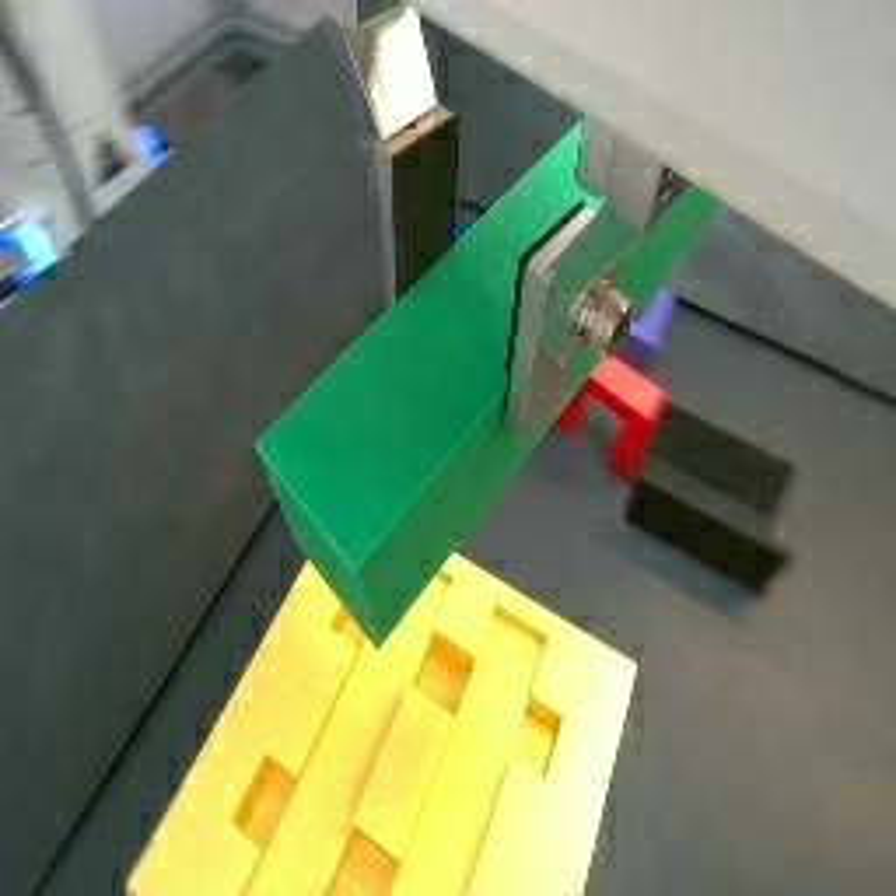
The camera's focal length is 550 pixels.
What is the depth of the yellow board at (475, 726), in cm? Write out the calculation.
Physical size ≈ 25.4 cm
Opposite edges: (218, 726), (621, 726)
Size in pixels = 621 − 218 = 403 px
Depth = focal length × physical size / size in pixels = 550 × 25.4 / 403 = 34.7 cm
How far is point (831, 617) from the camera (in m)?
0.441
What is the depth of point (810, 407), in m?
0.541
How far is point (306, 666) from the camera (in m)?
0.361
